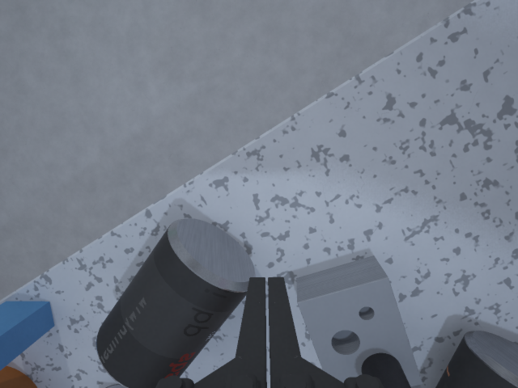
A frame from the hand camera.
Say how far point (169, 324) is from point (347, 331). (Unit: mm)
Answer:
136mm
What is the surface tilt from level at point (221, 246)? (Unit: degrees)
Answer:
90 deg
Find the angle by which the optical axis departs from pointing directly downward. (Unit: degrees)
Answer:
13 deg
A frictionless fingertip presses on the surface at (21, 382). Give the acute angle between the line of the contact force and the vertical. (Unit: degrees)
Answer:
68 deg
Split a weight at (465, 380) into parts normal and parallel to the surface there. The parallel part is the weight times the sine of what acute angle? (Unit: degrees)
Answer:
76 deg
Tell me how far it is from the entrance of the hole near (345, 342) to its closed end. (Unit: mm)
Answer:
16mm
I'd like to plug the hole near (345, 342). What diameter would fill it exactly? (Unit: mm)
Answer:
21mm
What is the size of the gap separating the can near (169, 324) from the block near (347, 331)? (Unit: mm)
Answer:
33mm
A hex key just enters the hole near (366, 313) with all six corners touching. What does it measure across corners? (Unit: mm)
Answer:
11mm
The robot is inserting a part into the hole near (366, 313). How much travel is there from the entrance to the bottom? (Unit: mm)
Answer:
9mm
